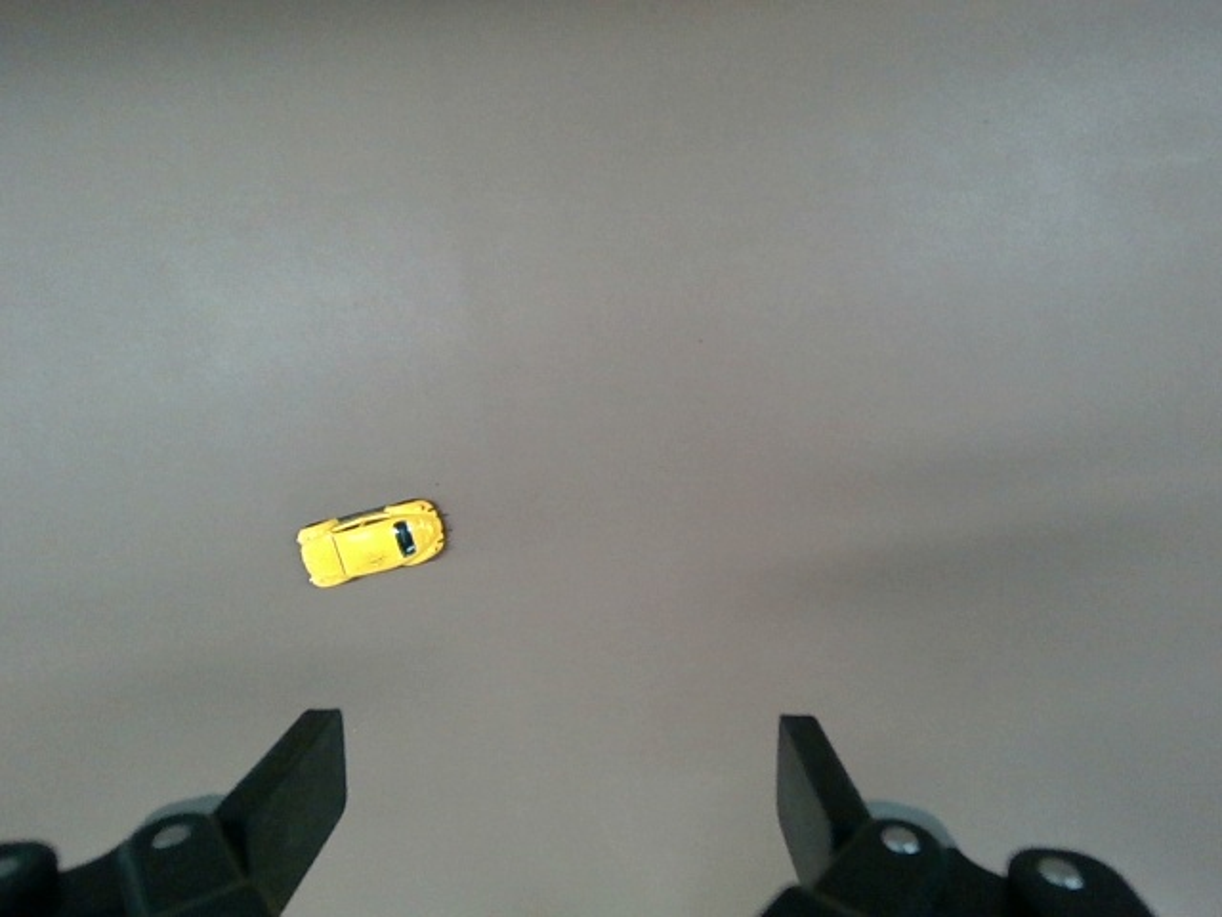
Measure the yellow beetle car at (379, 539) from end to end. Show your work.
True size ≈ 10.1 cm
Edges: (304, 559), (441, 524)
Size in pixels = √((441 - 304)² + (559 - 524)²) = 141 px
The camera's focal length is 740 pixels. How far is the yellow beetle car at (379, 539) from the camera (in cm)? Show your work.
Distance = focal length × true size / size in pixels = 740 × 10.1 / 141 = 53.0 cm
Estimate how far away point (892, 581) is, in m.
0.553
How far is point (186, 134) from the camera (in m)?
0.520
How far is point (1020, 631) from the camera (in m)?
0.555
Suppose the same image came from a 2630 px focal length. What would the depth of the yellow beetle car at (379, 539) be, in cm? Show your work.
Distance = focal length × true size / size in pixels = 2630 × 10.1 / 141 = 188.4 cm
